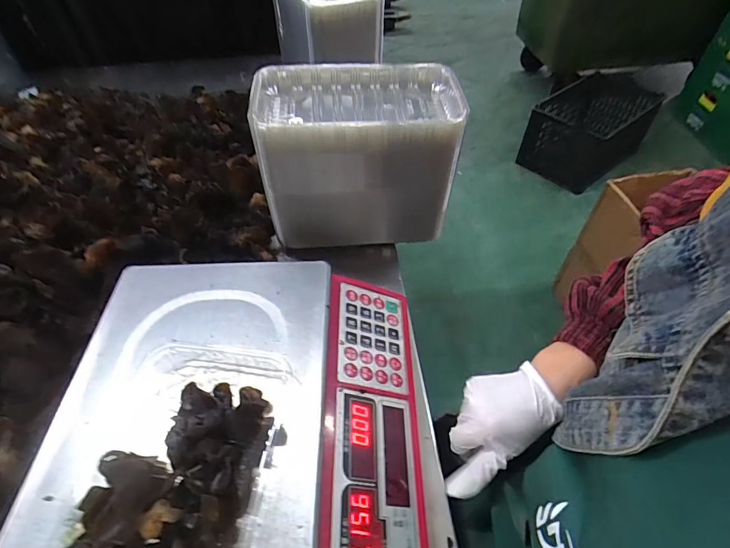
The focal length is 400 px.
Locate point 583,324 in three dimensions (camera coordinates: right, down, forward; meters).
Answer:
(0.213, 0.050, 0.393)

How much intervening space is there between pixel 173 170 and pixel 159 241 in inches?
6.28

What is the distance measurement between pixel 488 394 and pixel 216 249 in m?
0.377

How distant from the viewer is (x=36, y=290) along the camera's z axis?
0.411 meters

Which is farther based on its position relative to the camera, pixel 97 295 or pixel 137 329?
pixel 97 295

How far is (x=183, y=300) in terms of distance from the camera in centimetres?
40.8

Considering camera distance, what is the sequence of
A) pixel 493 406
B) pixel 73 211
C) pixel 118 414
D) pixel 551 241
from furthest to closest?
pixel 551 241 → pixel 73 211 → pixel 493 406 → pixel 118 414

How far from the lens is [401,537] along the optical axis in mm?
325

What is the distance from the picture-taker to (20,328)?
0.387m

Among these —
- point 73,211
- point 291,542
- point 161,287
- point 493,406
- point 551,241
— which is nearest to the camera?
point 291,542

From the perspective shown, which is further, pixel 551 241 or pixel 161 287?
pixel 551 241

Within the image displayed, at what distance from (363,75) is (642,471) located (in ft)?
1.704

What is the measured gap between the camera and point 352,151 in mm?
460

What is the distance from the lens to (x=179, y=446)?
0.922 feet

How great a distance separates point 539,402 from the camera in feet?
1.205

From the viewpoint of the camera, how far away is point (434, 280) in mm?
1577

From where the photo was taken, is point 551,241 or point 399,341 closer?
point 399,341

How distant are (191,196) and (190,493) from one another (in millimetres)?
410

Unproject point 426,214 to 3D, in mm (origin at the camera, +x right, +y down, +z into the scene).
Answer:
(113, -108, 733)

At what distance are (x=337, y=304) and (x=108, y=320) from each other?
22.7cm

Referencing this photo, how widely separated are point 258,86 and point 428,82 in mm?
219

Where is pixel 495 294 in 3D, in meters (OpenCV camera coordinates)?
(0.483, 0.076, 1.493)

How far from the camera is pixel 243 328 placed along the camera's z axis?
1.271ft
